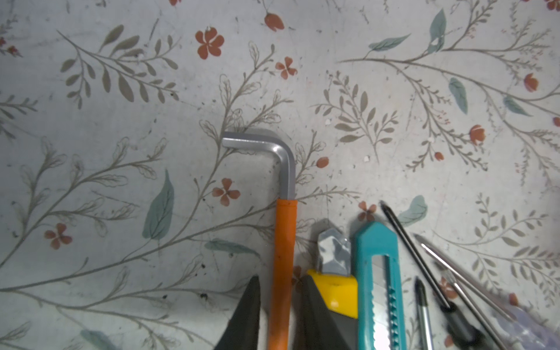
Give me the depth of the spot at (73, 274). I'd say 10.2 cm.
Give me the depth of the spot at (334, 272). I'd say 10.7 cm.
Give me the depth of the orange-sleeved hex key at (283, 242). I'd say 10.3 cm.
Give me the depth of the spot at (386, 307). I'd say 11.6 cm.
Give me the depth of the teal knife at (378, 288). I'd say 11.4 cm.
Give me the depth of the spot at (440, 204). I'd say 12.3 cm.
